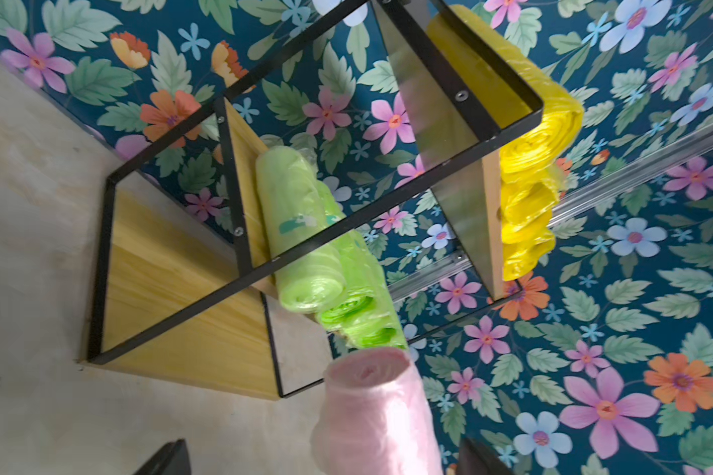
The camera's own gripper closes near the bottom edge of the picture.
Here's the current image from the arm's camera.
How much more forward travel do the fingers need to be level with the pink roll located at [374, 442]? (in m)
0.044 m
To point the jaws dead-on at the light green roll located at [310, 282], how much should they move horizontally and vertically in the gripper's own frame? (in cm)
left 1.4 cm, then down 3.1 cm
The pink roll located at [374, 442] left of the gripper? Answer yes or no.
no
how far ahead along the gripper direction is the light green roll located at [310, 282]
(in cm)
15.1 cm
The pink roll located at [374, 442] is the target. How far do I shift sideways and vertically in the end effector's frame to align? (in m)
right 0.021 m, then down 0.052 m
